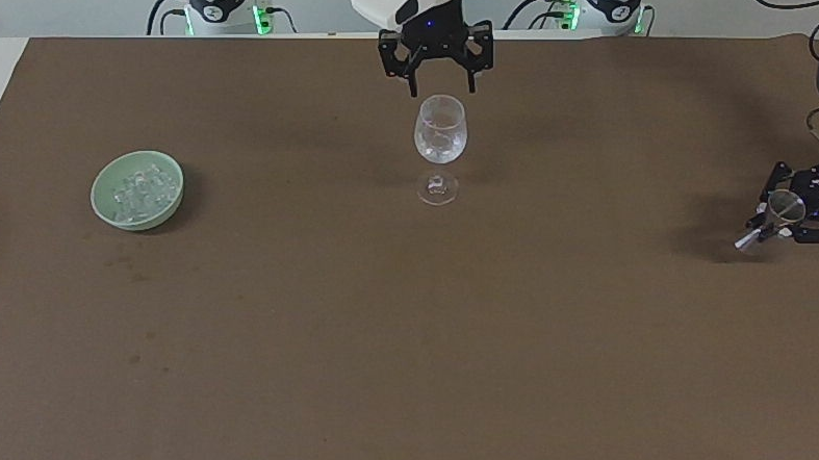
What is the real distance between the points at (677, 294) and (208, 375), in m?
0.678
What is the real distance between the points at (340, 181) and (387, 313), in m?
0.243
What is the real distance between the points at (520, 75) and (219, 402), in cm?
75.3
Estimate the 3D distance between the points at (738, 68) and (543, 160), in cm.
45.1
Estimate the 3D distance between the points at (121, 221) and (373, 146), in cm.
41.1
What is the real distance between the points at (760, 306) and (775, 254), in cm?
10.1
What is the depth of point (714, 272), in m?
0.964
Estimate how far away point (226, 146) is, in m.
1.087
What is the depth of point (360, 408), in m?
0.843
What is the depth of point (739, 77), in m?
1.201
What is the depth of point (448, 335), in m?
0.902
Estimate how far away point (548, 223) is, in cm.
101.4
